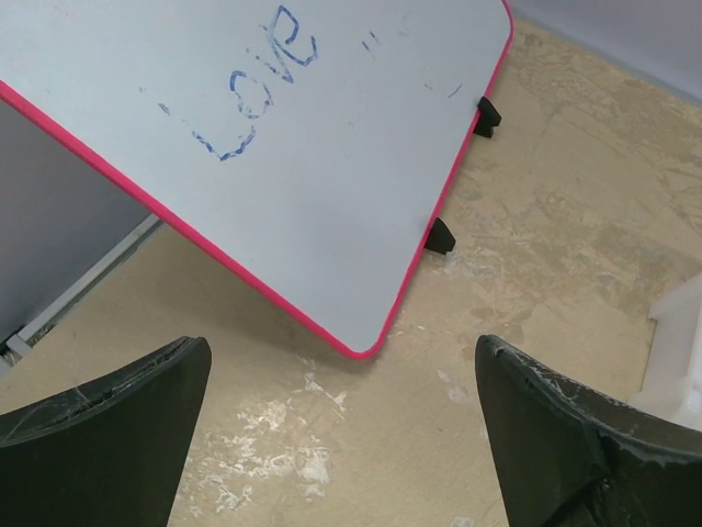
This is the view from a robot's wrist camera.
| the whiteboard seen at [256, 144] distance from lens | 28.8cm |
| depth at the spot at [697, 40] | 50.5cm |
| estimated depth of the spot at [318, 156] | 31.9cm |
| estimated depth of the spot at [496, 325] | 39.0cm |
